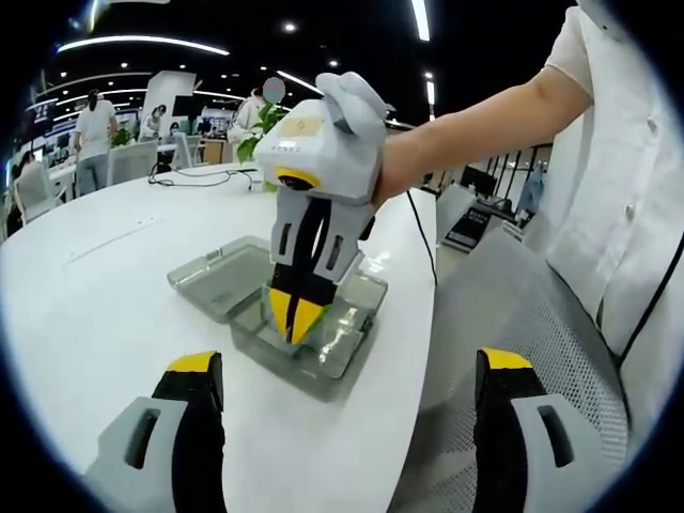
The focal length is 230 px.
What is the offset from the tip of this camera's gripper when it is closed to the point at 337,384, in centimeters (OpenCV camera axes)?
(-1.3, 6.6, 7.7)

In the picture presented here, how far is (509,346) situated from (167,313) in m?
0.387

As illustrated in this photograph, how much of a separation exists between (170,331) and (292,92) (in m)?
5.663

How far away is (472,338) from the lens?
0.236 m

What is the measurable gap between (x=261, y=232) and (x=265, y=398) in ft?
1.135

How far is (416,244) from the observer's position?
0.581 m

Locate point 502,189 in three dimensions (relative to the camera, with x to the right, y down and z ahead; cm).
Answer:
(326.1, -137.8, 374.7)

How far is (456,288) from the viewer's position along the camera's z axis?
343mm

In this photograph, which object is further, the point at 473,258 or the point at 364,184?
the point at 473,258

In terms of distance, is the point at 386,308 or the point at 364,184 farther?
the point at 386,308

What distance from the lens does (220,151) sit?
376.7 cm

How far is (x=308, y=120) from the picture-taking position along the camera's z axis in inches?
4.32

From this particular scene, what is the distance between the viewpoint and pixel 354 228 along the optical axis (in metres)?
0.165

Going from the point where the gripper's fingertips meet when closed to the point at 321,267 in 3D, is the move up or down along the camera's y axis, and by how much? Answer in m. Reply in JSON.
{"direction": "up", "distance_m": 0.049}

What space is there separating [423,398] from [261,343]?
185mm

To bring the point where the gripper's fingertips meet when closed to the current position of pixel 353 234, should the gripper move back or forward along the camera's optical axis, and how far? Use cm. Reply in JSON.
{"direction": "forward", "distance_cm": 5.0}

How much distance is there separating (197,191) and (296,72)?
4889 millimetres

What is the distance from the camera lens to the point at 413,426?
0.159 m

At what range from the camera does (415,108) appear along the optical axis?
4.287m

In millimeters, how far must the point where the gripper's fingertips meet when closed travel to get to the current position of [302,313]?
70

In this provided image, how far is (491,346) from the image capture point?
0.659 ft

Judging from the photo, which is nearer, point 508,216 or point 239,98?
point 508,216

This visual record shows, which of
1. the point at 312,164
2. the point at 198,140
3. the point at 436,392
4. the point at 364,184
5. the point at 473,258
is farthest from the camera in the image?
the point at 198,140

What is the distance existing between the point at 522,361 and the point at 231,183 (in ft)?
2.980

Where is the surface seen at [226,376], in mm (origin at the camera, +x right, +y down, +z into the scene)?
(-112, 113, 166)

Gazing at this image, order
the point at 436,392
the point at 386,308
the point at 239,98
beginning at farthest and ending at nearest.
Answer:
the point at 239,98 > the point at 386,308 > the point at 436,392

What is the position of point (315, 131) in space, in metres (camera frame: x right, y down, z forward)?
(-0.017, -0.066, 0.107)
